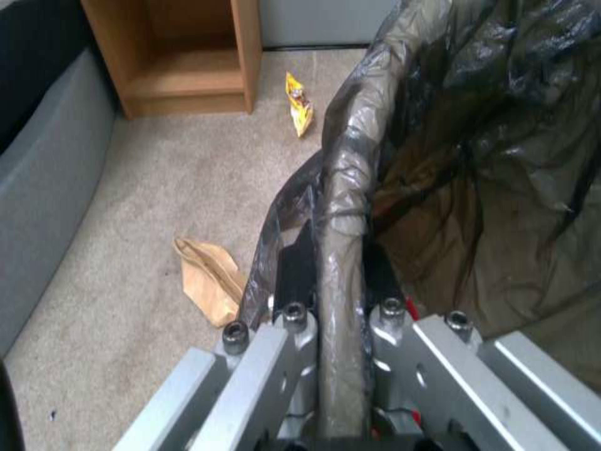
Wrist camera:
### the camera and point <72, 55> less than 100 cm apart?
Yes.

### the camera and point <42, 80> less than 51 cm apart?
No.

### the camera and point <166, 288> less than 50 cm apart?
No.

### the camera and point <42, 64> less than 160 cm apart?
Yes.

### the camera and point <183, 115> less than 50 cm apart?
No.

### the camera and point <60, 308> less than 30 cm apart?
No.

